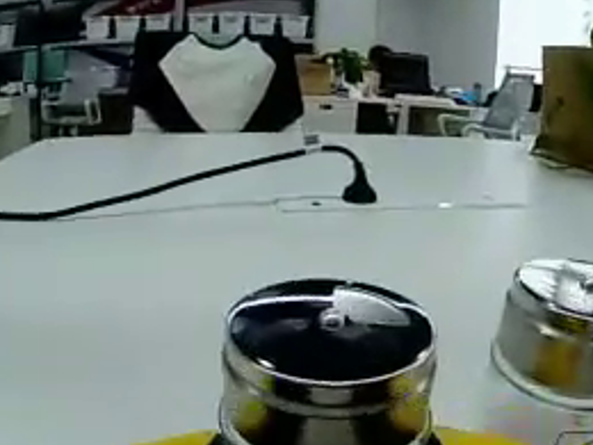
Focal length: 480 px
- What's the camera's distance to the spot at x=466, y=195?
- 22.1in
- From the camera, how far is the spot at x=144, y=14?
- 181.2in
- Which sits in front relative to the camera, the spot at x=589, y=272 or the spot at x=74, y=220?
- the spot at x=589, y=272
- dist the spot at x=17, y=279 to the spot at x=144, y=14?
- 199.4in
